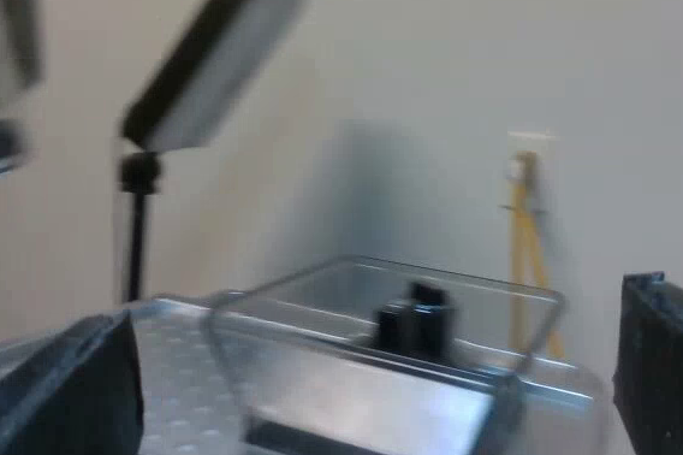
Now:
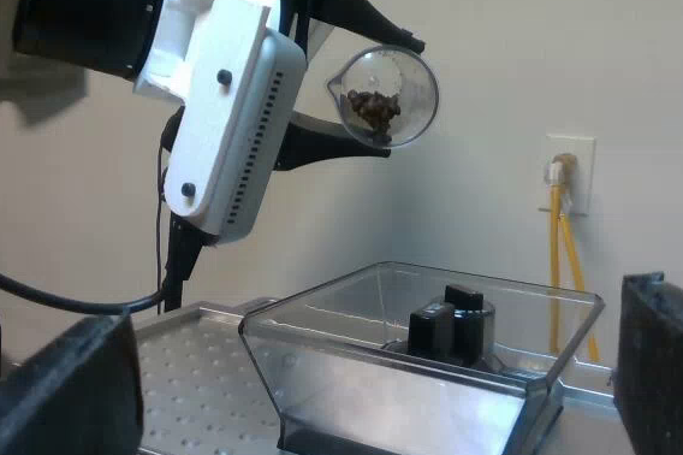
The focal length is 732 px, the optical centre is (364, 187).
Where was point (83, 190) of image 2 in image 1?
[39, 177]
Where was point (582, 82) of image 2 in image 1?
[546, 82]
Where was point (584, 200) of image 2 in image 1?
[547, 198]
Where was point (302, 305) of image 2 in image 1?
[265, 298]
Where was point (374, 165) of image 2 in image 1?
[335, 160]
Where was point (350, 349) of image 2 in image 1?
[316, 343]
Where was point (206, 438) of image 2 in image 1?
[168, 431]
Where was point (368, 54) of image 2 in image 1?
moved
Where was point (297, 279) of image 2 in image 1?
[258, 272]
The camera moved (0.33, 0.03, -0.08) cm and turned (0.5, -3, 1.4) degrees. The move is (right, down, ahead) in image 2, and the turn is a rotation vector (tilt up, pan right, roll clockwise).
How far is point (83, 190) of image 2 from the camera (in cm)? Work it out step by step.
In image 1: (39, 177)
Lens distortion: small
Without the rotation = (39, 177) rotated by (-0.5, 3, -1.4) degrees = (84, 191)
Disparity in x = 84 - 83 = 1 px, too small to triangulate
Depth ≈ 165.4 cm
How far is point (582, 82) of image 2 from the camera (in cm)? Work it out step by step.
In image 1: (546, 82)
Lens distortion: small
Without the rotation = (546, 82) rotated by (-0.5, 3, -1.4) degrees = (584, 82)
Disparity in x = 584 - 582 = 2 px, too small to triangulate
Depth ≈ 112.4 cm
